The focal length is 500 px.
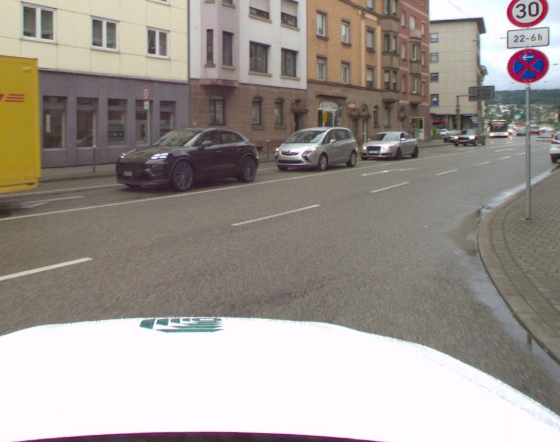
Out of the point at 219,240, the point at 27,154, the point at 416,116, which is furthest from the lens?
the point at 416,116

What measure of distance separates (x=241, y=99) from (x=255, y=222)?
20507 mm

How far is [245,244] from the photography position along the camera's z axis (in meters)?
7.04

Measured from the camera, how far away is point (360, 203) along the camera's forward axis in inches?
444

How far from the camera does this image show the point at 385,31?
45.4 meters

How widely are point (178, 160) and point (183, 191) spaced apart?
0.77 meters

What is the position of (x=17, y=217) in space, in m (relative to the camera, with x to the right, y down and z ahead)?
(-4.49, 0.02, 8.05)

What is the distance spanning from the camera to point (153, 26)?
21.3 m

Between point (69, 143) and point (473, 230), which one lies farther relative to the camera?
point (69, 143)

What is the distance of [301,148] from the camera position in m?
18.8

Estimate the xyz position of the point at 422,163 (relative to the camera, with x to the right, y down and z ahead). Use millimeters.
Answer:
(6023, -2567, 23470)

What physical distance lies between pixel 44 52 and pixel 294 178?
10311 millimetres

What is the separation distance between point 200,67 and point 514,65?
58.5ft

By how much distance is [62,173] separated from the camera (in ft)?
55.1

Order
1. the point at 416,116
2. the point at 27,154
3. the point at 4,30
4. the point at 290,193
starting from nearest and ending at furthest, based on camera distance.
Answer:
1. the point at 27,154
2. the point at 290,193
3. the point at 4,30
4. the point at 416,116

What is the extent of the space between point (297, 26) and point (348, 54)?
967 centimetres

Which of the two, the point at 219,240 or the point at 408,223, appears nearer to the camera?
the point at 219,240

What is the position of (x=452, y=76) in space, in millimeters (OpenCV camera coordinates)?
(25643, -21930, 80635)

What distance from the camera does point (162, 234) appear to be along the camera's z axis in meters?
7.35

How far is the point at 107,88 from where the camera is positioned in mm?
19543

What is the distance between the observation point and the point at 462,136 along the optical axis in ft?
163

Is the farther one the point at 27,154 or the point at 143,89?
the point at 143,89

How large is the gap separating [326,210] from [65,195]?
595cm
